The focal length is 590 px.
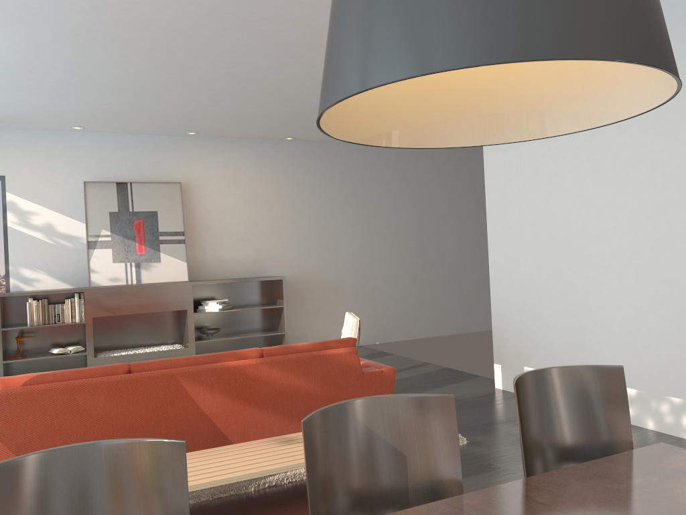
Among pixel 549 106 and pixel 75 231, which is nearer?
pixel 549 106

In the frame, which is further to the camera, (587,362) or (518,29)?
(587,362)

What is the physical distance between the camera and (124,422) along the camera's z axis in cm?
323

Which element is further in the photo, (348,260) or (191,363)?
(348,260)

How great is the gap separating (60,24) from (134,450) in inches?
152

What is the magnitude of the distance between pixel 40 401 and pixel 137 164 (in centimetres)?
537

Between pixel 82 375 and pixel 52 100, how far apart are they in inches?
159

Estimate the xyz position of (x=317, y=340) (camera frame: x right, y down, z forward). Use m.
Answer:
(-0.39, 1.32, 8.92)

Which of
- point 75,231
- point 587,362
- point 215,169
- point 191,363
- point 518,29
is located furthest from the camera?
point 215,169

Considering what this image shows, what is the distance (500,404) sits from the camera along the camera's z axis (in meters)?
5.31

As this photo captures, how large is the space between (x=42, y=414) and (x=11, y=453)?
24 centimetres

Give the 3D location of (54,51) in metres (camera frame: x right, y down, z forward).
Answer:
(-2.32, -1.62, 4.78)

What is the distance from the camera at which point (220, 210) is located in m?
8.35

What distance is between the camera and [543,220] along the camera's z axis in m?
5.28

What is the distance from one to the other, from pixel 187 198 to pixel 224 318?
1736 millimetres

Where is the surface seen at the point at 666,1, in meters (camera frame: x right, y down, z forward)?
(2.26, -1.75, 4.15)

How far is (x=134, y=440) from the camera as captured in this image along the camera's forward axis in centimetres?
143

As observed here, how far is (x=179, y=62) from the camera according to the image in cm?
519

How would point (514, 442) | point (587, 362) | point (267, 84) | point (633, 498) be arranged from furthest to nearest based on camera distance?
1. point (267, 84)
2. point (587, 362)
3. point (514, 442)
4. point (633, 498)

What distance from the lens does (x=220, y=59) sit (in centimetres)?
515

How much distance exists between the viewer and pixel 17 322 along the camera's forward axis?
712cm

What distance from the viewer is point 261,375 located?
3.54 metres

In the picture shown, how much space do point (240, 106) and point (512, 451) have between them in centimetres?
465
